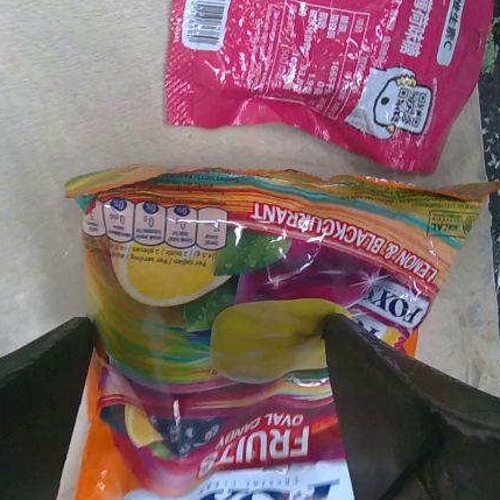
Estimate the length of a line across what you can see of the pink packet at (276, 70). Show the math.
True size ≈ 10.4 cm
Edges: (166, 70), (480, 70)
Size in the image = 480 − 166 = 314 px
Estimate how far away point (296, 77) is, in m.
0.134
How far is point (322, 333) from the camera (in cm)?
14.6
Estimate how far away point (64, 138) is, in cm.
13.8
